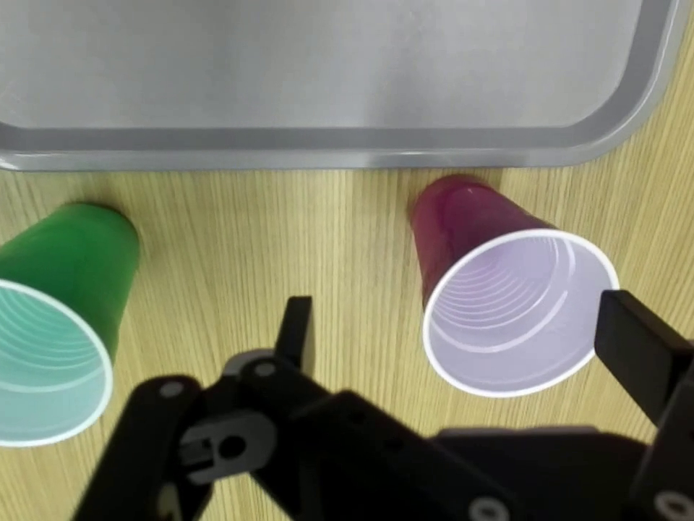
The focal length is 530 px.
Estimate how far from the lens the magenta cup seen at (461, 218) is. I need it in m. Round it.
0.26 m
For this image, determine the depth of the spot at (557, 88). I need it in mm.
307 mm
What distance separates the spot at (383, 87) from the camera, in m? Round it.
0.30 m
